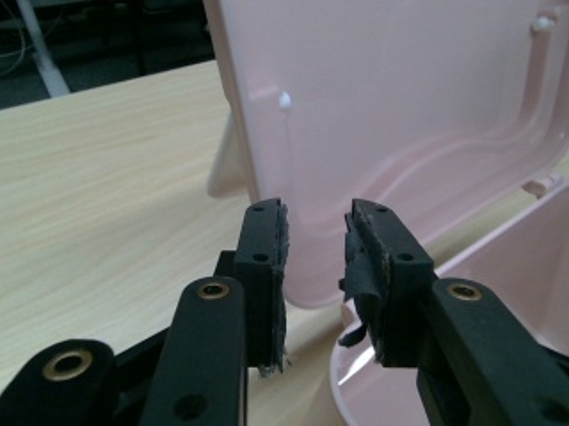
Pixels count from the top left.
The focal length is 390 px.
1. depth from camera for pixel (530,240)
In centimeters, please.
24.3 centimeters.
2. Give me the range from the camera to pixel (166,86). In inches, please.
18.5 inches.
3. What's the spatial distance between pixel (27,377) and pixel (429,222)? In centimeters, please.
18.1 centimeters.
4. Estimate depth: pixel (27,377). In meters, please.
0.055 meters.
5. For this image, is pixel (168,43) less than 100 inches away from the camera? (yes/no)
Yes.
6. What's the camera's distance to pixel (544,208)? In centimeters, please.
22.4 centimeters.
